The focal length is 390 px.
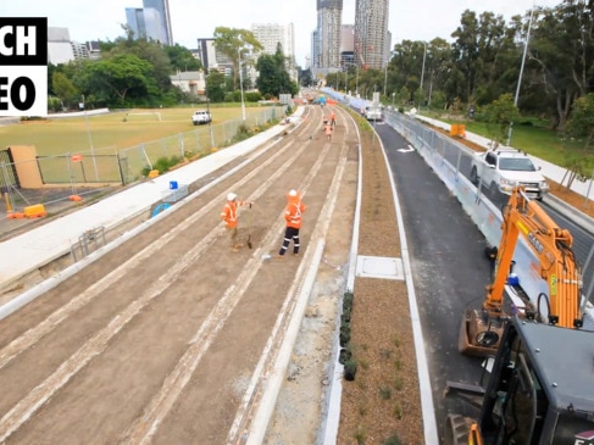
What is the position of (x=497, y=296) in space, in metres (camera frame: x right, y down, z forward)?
(3.67, 1.37, 7.22)

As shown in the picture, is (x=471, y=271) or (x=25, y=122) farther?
(x=25, y=122)

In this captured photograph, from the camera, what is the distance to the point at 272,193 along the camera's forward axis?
17826mm

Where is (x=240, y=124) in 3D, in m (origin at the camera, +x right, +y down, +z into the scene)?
(-5.48, -9.47, 37.75)

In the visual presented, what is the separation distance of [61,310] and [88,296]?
666 millimetres

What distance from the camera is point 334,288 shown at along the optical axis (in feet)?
31.4

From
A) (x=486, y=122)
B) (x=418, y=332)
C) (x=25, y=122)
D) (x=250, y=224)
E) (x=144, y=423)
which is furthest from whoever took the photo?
(x=25, y=122)

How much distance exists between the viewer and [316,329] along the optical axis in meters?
7.97

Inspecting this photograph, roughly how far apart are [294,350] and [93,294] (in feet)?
17.1

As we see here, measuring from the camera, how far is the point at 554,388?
2906mm

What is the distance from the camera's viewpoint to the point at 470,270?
1048 cm

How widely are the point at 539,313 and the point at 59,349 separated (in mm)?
8696

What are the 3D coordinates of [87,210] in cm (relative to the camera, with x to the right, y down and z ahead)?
(-832, -48, 1527)

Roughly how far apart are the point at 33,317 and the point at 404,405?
7.66 m

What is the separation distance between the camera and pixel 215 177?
20639 mm

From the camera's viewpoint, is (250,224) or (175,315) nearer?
(175,315)

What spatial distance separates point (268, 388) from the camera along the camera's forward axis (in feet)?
20.3

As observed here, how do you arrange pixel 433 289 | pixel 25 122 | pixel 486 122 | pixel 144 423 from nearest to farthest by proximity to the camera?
pixel 144 423, pixel 433 289, pixel 486 122, pixel 25 122

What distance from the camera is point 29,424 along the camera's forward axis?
224 inches

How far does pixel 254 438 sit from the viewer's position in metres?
5.29

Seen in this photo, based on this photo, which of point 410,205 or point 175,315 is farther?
point 410,205

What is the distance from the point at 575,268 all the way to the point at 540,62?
4127cm

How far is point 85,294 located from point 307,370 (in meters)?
5.79
